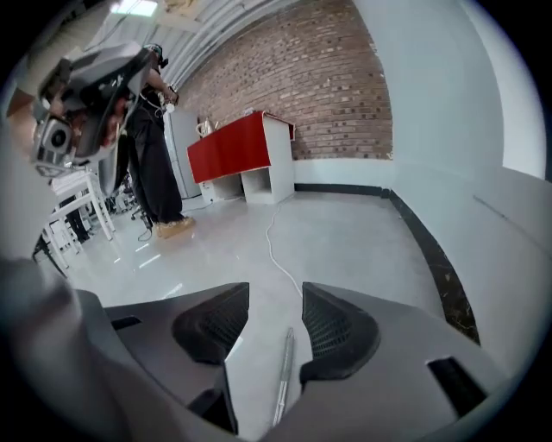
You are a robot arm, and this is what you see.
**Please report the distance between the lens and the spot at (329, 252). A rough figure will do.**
Maybe 0.47m.

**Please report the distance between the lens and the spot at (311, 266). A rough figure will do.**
Maybe 0.42m.

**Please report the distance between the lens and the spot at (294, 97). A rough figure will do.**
Maybe 1.06m.

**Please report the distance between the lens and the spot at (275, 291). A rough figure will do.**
Maybe 0.35m.

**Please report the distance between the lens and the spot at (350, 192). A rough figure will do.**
Maybe 1.14m.

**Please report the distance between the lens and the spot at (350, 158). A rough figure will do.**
Maybe 1.06m.

